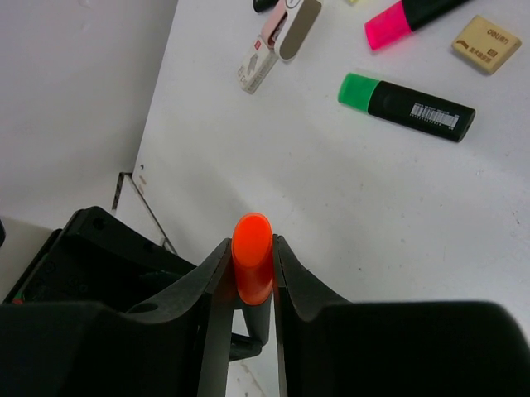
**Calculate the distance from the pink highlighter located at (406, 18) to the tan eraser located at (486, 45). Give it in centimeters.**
6.0 centimeters.

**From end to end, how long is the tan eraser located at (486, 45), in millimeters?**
33 millimeters.

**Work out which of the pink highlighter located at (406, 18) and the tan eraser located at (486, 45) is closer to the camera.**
The tan eraser.

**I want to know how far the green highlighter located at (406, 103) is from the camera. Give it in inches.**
9.5 inches.

